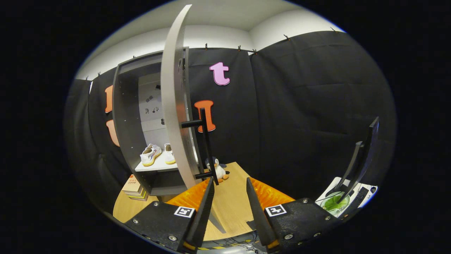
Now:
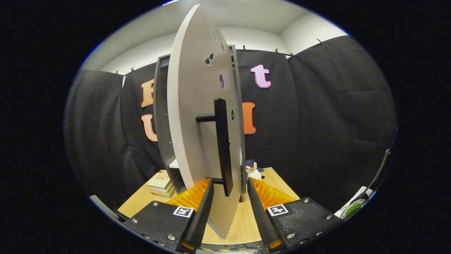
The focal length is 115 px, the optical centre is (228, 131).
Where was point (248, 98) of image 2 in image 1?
[207, 96]
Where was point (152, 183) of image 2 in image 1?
[127, 188]
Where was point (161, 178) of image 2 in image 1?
[133, 182]
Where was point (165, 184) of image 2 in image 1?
[137, 188]
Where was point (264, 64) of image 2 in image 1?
[224, 61]
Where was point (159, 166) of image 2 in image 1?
[129, 171]
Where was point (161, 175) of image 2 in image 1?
[133, 179]
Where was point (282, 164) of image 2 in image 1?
[245, 159]
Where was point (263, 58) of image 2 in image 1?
[223, 55]
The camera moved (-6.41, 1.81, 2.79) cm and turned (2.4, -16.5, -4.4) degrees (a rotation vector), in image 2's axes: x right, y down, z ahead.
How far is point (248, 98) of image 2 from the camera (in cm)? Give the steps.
In image 1: (207, 96)
Lens distortion: too large to triangulate
Estimated depth ≈ 100.9 cm
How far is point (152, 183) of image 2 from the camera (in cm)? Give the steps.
In image 1: (127, 188)
Lens distortion: too large to triangulate
Estimated depth ≈ 55.8 cm
